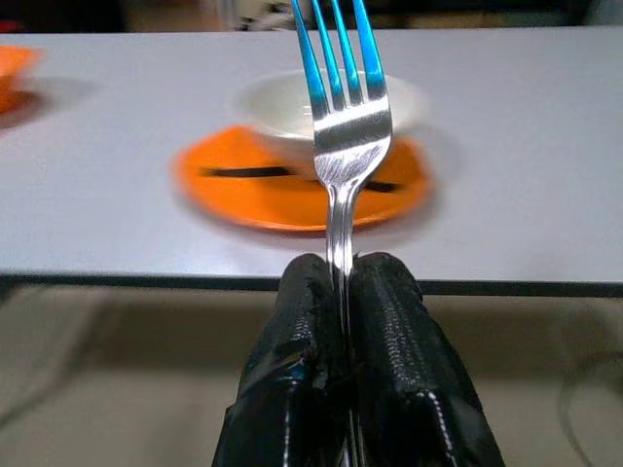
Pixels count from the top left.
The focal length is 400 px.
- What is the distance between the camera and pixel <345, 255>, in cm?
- 10.3 cm
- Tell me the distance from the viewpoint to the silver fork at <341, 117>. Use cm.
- 12.4 cm
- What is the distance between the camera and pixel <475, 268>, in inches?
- 11.1 in
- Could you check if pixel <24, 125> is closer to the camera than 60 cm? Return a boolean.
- True
